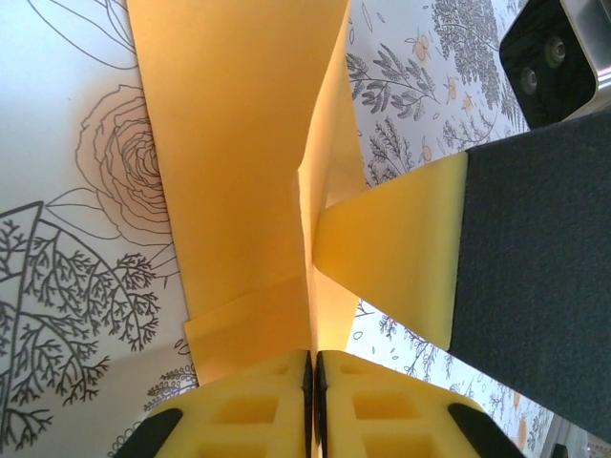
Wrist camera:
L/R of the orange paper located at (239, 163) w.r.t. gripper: Left.
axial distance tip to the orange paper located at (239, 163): 40 mm.
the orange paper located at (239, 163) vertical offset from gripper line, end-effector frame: 41 mm up.
